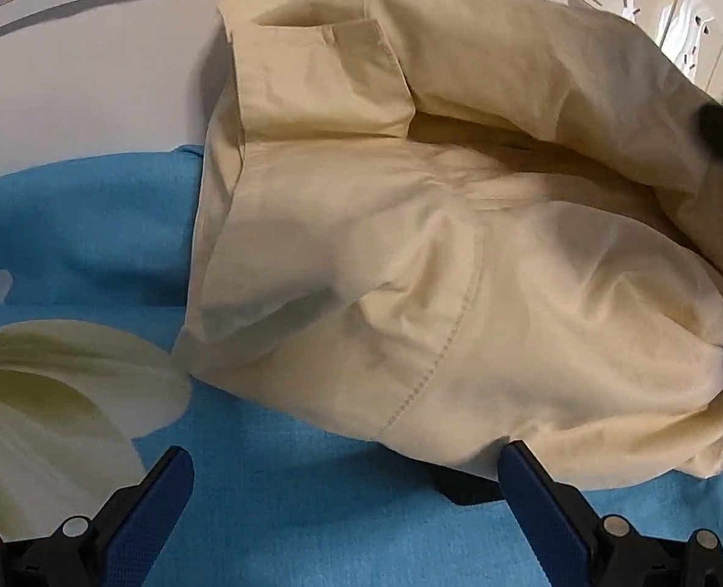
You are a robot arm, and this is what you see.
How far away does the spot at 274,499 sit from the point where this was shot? 11.0 centimetres.
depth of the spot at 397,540 10.8 centimetres.
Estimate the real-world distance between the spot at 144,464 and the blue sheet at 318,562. 7.0 centimetres.
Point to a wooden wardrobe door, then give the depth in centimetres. Not found.
